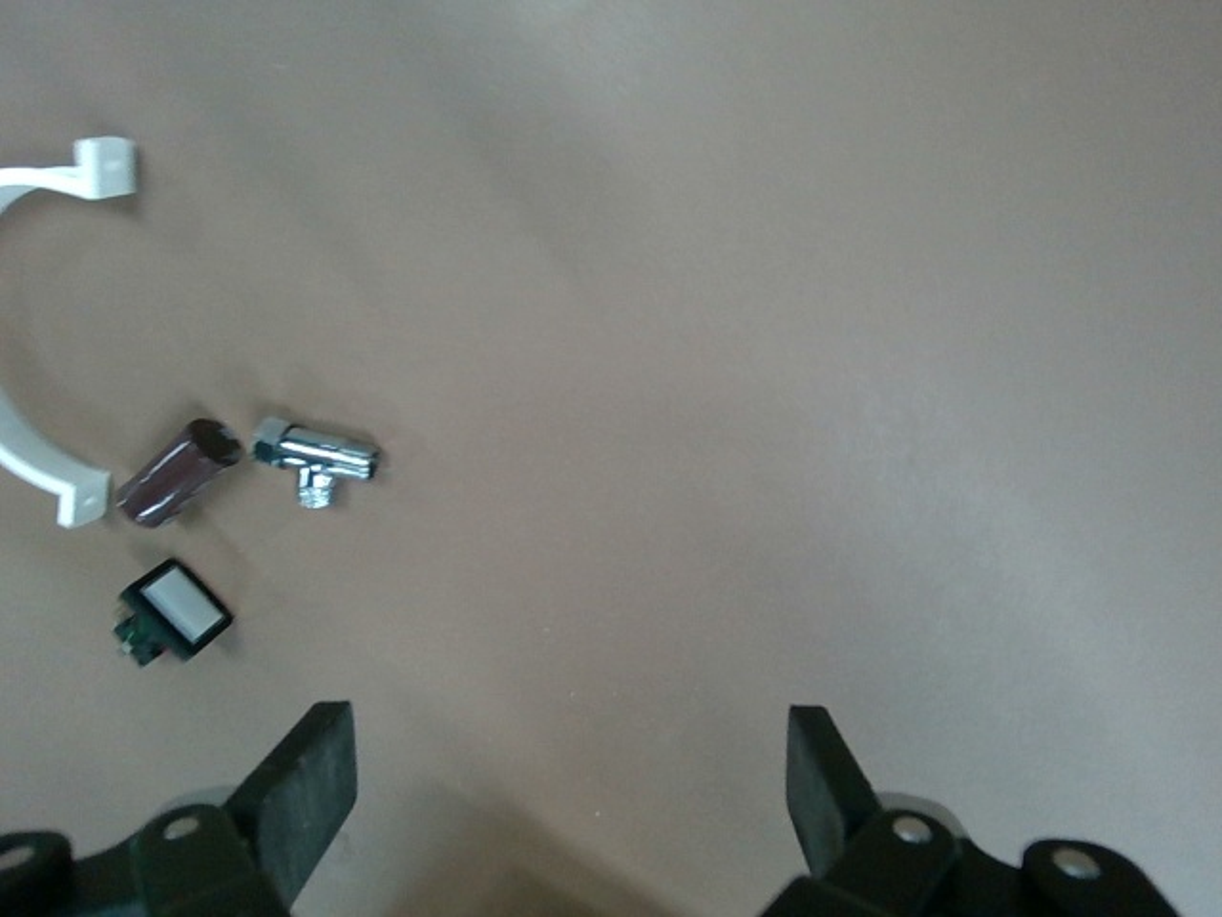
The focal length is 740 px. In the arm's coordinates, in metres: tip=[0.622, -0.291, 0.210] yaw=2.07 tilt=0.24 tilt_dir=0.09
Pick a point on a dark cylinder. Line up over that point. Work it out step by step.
Dark cylinder: pixel (205, 447)
Where the gripper would land: (636, 463)
Error right in the picture: about -0.214 m
Error up in the picture: about 0.013 m
Picture right, in the arm's axes = (cos(yaw), sin(yaw)) = (cos(2.07), sin(2.07)) = (-0.479, 0.878)
Picture up, in the arm's axes = (-sin(yaw), cos(yaw)) = (-0.878, -0.479)
Move = error right * picture right + error up * picture up = -0.214 * (-0.479, 0.878) + 0.013 * (-0.878, -0.479) = (0.091, -0.194) m
Target = tip + move = (0.622, -0.291) + (0.091, -0.194) = (0.713, -0.485) m
Length of the move = sqrt(0.091^2 + (-0.194)^2) = 0.214 m
Lined up already (within 0.02 m)? 0.214 >= 0.02, so no
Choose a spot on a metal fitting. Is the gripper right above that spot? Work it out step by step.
Metal fitting: pixel (325, 459)
Where the gripper would land: (636, 463)
Error right in the picture: about -0.153 m
Error up in the picture: about 0.006 m
Picture right, in the arm's axes = (cos(yaw), sin(yaw)) = (cos(2.07), sin(2.07)) = (-0.479, 0.878)
Picture up, in the arm's axes = (-sin(yaw), cos(yaw)) = (-0.878, -0.479)
Move = error right * picture right + error up * picture up = -0.153 * (-0.479, 0.878) + 0.006 * (-0.878, -0.479) = (0.068, -0.137) m
Target = tip + move = (0.622, -0.291) + (0.068, -0.137) = (0.690, -0.428) m
Length of the move = sqrt(0.068^2 + (-0.137)^2) = 0.153 m
Lined up (within 0.02 m)? 0.153 >= 0.02, so no
